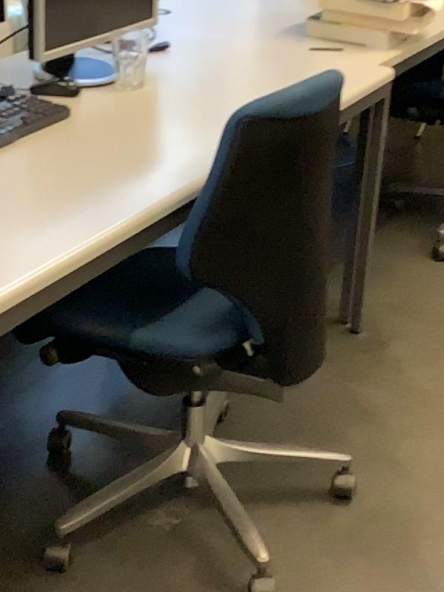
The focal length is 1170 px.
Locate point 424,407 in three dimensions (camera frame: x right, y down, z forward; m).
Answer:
(0.49, 0.27, 2.84)

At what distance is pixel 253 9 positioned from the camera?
331 cm

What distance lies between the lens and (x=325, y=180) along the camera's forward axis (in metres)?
2.04

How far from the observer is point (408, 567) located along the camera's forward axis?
2.29 m

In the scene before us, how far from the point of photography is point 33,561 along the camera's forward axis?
2.24 metres

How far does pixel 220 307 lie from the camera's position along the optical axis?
89.0 inches

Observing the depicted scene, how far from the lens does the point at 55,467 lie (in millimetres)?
2429

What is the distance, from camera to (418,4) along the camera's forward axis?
3.35m

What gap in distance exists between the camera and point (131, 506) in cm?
242

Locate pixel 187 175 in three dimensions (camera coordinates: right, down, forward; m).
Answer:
(-0.06, -0.21, 2.06)

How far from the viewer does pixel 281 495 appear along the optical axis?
2.46m

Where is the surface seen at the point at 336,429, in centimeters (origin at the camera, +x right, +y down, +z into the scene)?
(27, 31, 273)
